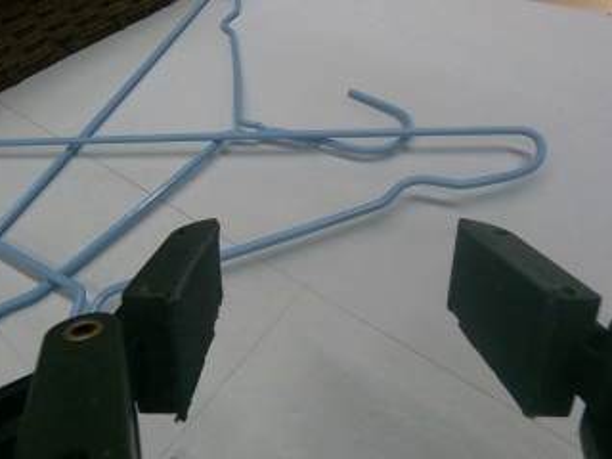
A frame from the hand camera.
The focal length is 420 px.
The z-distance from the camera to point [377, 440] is 0.137 metres.
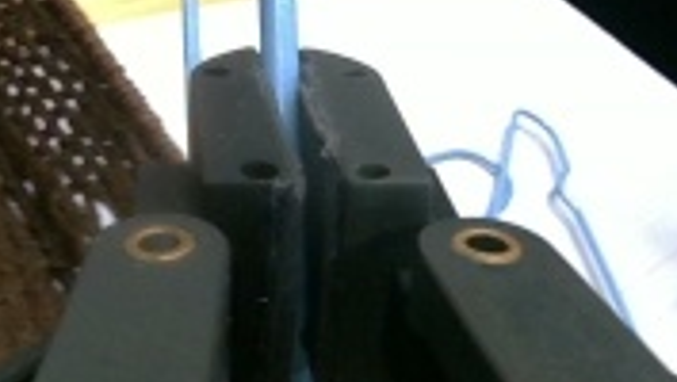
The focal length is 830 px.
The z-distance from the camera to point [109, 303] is 0.069 metres.
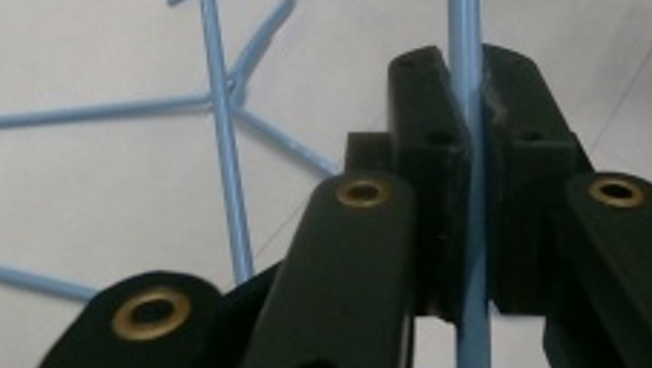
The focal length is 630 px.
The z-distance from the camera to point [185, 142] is 0.287 metres.
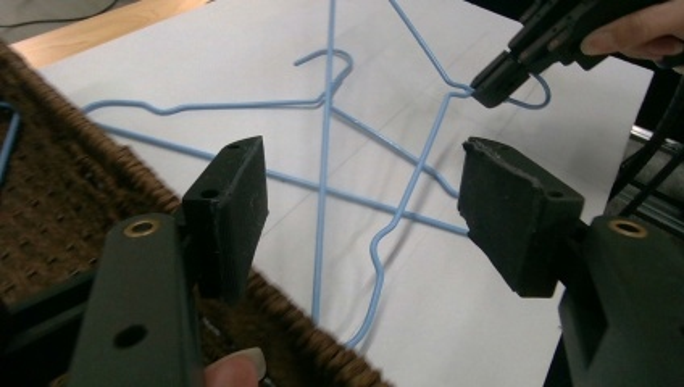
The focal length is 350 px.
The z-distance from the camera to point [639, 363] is 0.049 metres.
